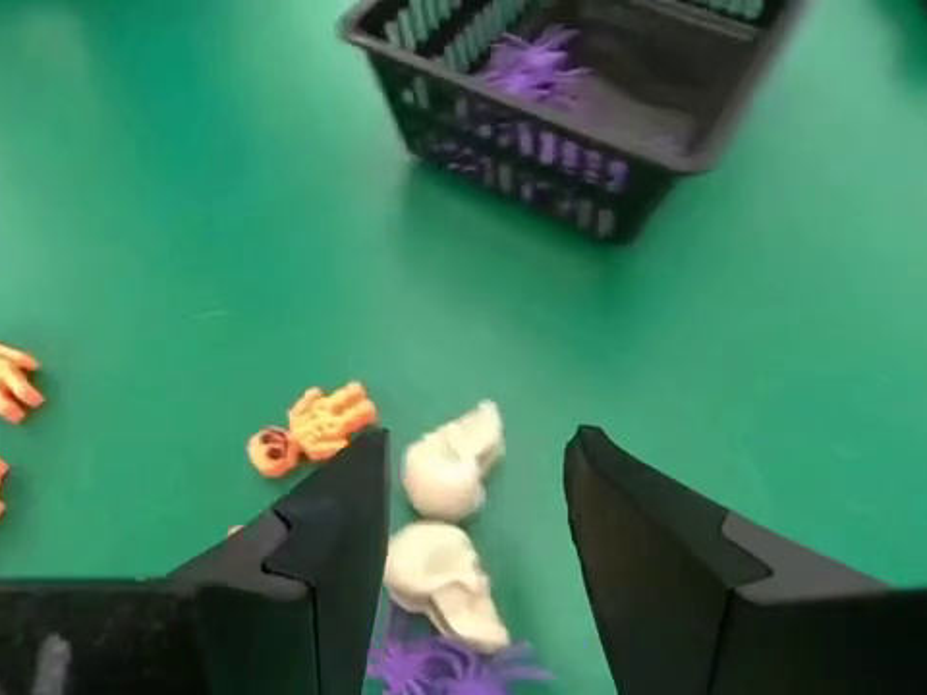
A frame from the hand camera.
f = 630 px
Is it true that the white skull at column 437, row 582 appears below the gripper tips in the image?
Yes.

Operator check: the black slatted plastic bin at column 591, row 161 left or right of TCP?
My answer: right.

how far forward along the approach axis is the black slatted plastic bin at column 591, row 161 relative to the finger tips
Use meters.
Still 0.090 meters.

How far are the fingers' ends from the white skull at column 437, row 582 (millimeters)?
48 millimeters, roughly.

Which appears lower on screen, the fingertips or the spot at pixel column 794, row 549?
In the image, the spot at pixel column 794, row 549 appears lower than the fingertips.

